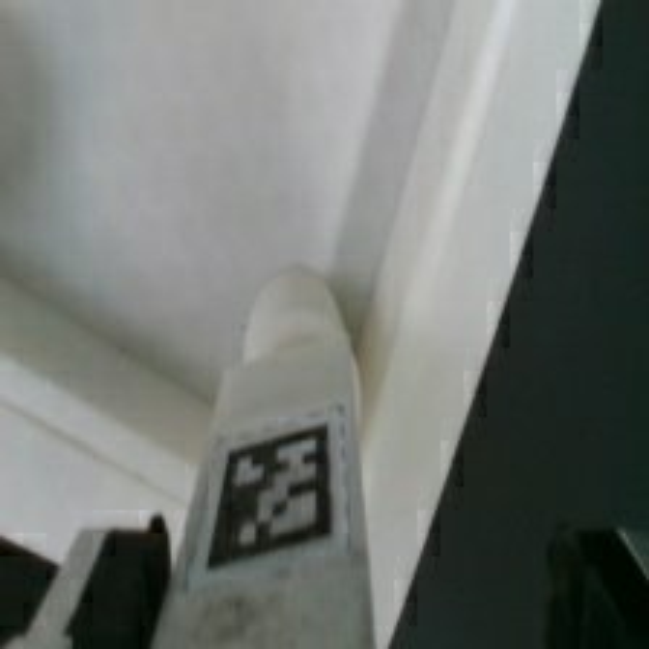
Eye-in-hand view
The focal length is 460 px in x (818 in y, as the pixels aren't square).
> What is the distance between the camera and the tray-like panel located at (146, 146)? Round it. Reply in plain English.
13 cm.
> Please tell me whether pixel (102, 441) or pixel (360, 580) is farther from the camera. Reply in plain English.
Probably pixel (102, 441).
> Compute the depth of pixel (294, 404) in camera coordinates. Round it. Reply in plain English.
Estimated at 9 cm.
